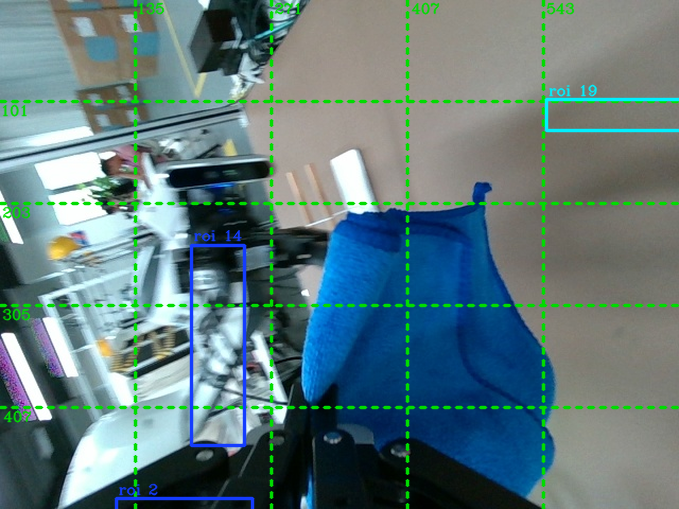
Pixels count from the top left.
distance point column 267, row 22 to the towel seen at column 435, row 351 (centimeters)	106.6
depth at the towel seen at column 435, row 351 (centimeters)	17.6
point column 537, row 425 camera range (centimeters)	16.8
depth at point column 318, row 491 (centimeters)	8.9
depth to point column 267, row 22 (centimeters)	101.2
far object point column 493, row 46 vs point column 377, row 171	point column 377, row 171
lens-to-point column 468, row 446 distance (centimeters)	16.0
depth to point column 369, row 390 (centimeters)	16.2
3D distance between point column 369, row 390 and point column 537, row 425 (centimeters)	7.2
